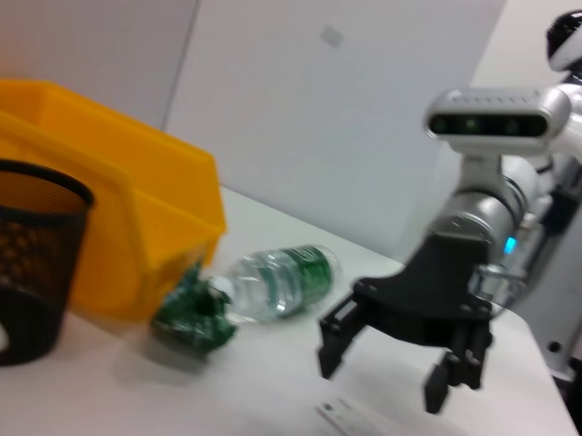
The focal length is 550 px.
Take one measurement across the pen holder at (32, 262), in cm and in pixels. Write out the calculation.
Actual size ~ 12.2 cm
Edge pixels: (46, 169), (46, 353)
Apparent size = 353 - 169 = 184 px
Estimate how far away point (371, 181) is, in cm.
82.7
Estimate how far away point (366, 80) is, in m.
0.793
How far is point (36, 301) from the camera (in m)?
0.343
